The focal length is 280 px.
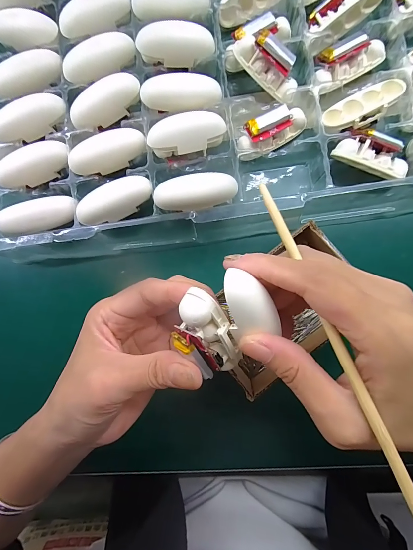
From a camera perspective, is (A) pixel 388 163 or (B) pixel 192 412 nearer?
(A) pixel 388 163

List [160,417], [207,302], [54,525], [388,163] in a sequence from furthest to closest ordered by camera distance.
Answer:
[54,525], [160,417], [388,163], [207,302]

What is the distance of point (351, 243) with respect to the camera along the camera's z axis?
248mm

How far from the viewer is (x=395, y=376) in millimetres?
116

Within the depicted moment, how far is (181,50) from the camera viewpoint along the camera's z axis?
9.28 inches

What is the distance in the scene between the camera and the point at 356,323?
0.381 ft

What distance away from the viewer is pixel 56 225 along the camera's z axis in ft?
0.80

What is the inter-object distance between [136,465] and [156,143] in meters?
0.30

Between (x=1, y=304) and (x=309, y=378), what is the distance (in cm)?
39.8

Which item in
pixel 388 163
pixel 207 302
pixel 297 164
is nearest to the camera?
pixel 207 302

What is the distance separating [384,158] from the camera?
0.726ft

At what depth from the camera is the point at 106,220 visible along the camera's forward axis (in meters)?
0.24

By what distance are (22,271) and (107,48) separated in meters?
0.30

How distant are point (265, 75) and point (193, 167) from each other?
96 millimetres

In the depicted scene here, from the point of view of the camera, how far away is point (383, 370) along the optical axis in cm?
11.6

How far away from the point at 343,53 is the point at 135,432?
39.0 cm

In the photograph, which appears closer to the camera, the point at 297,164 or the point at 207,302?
the point at 207,302

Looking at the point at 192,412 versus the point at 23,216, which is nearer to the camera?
the point at 23,216

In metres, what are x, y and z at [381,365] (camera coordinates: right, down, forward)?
(0.073, 0.038, 0.116)

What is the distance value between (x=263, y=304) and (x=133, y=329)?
9.5cm

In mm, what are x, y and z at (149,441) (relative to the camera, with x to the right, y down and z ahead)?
(-59, 172, 288)

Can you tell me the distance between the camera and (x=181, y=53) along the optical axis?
23.7 centimetres

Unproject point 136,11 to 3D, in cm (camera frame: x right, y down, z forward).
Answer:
(-6.2, -23.1, 24.4)
